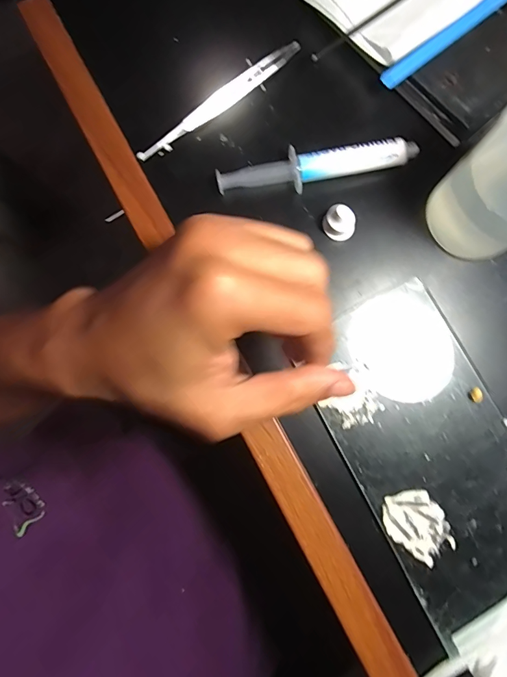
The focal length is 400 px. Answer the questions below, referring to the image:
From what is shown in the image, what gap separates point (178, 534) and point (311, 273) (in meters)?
0.307

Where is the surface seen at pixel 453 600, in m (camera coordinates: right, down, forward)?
(0.118, 0.152, 0.244)

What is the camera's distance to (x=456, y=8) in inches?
9.49

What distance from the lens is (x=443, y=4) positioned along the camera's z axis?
0.242 meters

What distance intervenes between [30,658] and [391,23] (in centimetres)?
42.5

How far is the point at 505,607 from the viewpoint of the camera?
24.2 centimetres

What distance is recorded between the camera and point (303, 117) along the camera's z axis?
27.5 centimetres

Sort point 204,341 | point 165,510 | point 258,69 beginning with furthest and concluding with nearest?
point 165,510, point 258,69, point 204,341

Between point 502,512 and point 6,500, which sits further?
point 6,500

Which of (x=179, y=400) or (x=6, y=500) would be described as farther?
(x=6, y=500)

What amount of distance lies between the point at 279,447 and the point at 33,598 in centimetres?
15.7

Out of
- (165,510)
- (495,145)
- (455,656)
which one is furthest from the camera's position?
(165,510)

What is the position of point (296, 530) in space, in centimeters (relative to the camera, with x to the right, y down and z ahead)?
(2.7, 11.3, 25.1)

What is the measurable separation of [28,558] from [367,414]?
0.717ft

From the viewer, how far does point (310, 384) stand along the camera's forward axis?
178 mm

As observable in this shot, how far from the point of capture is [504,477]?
0.244 metres

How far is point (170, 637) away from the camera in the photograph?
0.296 meters

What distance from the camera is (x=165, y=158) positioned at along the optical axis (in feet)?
0.915

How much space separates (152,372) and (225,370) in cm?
3.0

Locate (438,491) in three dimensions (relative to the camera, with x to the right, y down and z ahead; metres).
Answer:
(0.113, 0.092, 0.247)

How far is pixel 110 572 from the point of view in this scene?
0.994 feet

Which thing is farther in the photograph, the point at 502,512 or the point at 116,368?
the point at 502,512

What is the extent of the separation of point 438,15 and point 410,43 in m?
0.030
